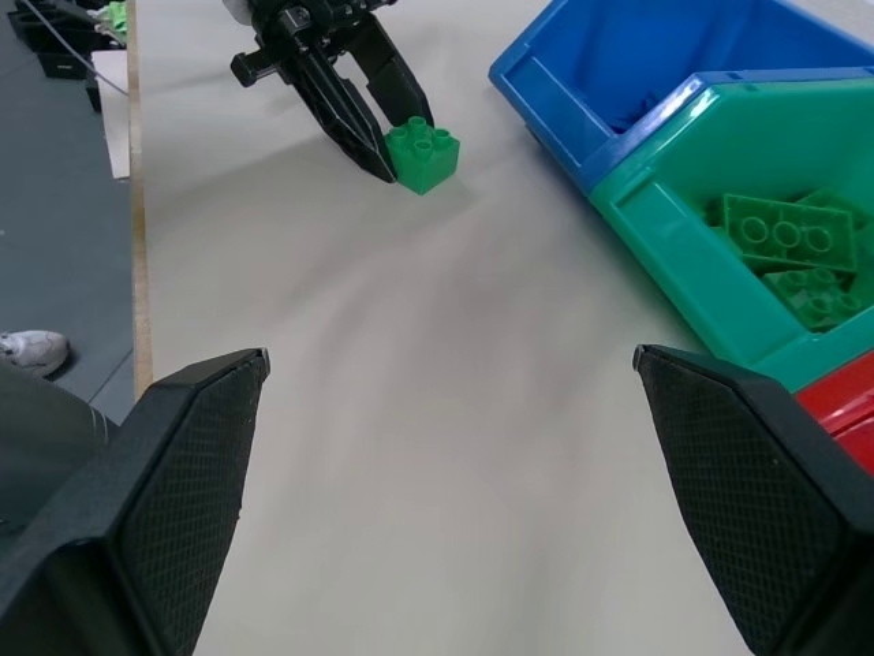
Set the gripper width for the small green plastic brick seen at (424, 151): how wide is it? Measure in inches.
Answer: about 1.2in
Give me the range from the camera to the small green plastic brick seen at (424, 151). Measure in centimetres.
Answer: about 26.1cm
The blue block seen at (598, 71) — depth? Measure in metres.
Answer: about 0.324m
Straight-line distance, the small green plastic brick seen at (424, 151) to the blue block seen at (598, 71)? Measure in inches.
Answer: about 5.5in
